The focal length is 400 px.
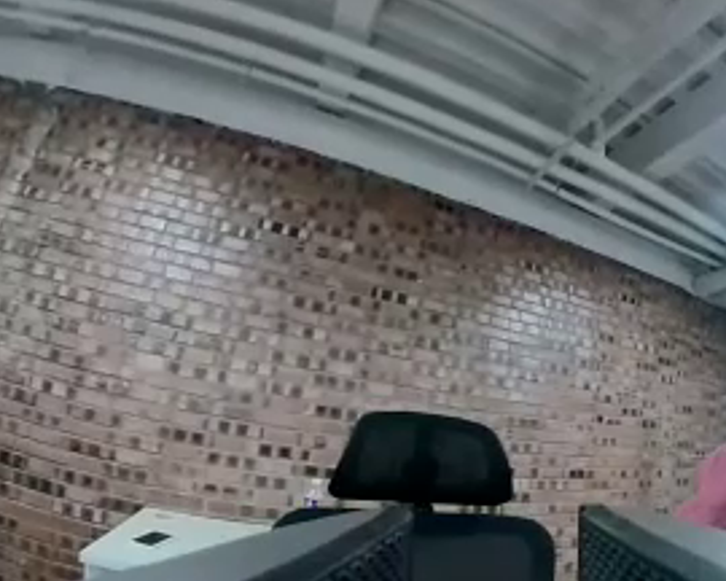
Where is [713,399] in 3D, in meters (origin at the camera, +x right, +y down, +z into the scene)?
(2.313, 0.738, 1.978)

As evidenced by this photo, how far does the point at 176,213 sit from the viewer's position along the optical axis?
1.68m

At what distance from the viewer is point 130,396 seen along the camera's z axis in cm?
146.2

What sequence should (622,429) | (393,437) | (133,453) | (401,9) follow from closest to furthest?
1. (393,437)
2. (133,453)
3. (401,9)
4. (622,429)

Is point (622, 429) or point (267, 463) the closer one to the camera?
point (267, 463)

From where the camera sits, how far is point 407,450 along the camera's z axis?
0.70 metres

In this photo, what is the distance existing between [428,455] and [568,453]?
4.603 ft

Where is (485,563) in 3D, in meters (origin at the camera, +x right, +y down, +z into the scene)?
(0.187, 0.478, 0.593)

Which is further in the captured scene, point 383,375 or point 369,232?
point 369,232

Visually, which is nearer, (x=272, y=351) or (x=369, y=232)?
(x=272, y=351)

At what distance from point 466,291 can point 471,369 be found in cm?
36.9

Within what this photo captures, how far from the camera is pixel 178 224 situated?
5.490 ft

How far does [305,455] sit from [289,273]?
72.0cm

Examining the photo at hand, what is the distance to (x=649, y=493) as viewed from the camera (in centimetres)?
169.1

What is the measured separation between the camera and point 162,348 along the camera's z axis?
1.53 m

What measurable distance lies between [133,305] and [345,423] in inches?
36.54

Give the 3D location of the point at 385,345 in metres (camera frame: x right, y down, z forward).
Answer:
(0.091, 0.229, 1.695)

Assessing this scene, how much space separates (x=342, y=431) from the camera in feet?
5.12

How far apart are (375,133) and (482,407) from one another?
1405 mm

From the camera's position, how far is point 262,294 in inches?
65.41

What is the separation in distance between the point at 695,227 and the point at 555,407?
1420mm

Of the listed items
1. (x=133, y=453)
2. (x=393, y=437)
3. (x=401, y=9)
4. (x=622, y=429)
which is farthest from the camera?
(x=622, y=429)

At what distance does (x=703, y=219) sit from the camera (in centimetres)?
173.0
